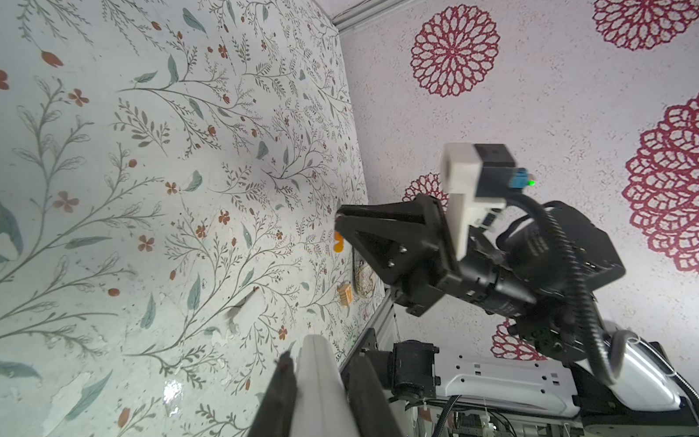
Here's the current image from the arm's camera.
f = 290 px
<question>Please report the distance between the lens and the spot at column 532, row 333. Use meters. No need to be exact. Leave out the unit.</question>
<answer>0.31</answer>
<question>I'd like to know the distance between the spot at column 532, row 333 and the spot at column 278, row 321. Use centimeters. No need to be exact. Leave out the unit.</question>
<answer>29</answer>
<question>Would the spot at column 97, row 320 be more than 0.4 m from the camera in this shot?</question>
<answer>No</answer>
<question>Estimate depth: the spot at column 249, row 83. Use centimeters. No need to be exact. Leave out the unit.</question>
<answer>40</answer>
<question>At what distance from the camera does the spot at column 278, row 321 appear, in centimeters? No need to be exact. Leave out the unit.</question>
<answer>39</answer>
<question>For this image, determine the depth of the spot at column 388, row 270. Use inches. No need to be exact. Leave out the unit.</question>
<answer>11</answer>
